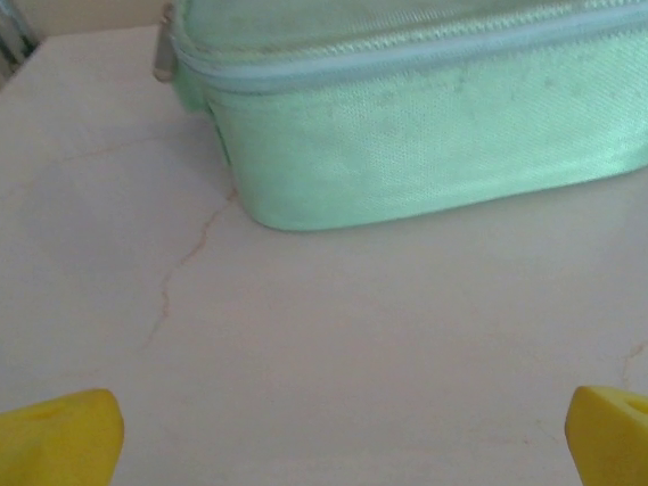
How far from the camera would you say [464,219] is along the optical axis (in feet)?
0.687

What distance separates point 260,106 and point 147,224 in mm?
110

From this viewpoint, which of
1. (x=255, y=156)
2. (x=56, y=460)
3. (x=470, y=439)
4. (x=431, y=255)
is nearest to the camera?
(x=56, y=460)

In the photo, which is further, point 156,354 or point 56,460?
point 156,354

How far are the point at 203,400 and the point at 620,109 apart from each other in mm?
202

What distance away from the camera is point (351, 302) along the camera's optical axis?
0.617 ft

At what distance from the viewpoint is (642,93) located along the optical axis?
0.577ft

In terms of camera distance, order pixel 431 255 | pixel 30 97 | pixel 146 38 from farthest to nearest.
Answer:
pixel 146 38
pixel 30 97
pixel 431 255

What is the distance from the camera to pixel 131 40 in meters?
0.392

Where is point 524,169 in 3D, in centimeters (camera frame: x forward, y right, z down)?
(19.5, 8.9, -3.3)

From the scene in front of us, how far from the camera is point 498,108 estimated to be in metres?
0.168

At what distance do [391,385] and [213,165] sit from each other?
163 mm

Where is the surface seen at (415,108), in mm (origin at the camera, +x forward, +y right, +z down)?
(163, 33, -49)

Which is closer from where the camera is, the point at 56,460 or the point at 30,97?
the point at 56,460

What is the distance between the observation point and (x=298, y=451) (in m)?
0.152

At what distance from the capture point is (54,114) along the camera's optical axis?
12.76 inches

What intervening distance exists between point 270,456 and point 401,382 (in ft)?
0.173

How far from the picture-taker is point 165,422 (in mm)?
165

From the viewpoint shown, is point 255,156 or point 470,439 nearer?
point 470,439

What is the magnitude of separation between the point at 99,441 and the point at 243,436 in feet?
0.254

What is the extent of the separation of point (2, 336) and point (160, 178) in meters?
0.110

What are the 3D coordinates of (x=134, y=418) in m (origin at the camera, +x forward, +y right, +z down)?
(0.167, -0.071, 0.066)

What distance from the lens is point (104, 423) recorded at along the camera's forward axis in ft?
0.294
